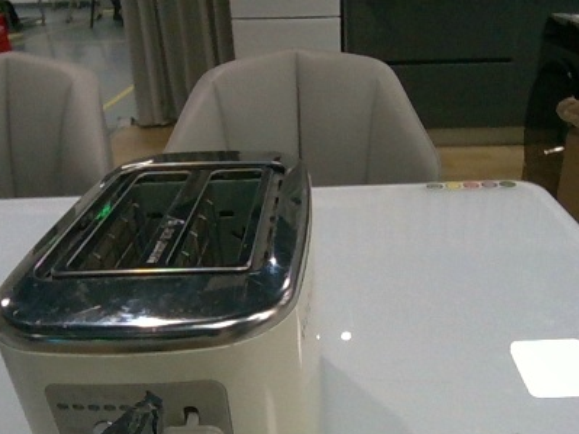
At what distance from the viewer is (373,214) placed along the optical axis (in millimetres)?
791

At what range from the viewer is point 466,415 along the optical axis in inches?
17.37

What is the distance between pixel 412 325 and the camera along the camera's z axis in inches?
21.88

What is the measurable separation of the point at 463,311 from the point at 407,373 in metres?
0.117

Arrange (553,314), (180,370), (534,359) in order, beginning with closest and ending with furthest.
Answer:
(180,370) < (534,359) < (553,314)

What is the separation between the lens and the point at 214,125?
3.391 feet

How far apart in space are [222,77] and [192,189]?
0.683 meters

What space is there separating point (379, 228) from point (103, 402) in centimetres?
54.0

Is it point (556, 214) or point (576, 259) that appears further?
point (556, 214)

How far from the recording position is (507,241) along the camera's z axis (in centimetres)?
70.4

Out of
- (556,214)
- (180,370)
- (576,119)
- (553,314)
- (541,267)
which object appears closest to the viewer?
(180,370)

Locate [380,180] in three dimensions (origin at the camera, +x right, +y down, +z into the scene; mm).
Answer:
(164, -64, 1037)

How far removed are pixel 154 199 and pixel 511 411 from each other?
32.4cm

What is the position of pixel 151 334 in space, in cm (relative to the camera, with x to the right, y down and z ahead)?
(-5.9, 5.1, 24.7)

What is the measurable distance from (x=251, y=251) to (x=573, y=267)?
1.573 ft

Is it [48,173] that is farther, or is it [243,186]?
[48,173]

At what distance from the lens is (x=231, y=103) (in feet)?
3.444

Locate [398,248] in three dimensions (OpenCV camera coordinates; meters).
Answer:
(0.133, 0.039, 0.698)

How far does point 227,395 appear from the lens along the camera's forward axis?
255 millimetres

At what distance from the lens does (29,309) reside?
0.870 feet

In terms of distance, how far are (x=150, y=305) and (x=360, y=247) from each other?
18.49 inches

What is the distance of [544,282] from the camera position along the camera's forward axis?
61.6cm

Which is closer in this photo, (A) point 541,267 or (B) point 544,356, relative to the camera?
(B) point 544,356
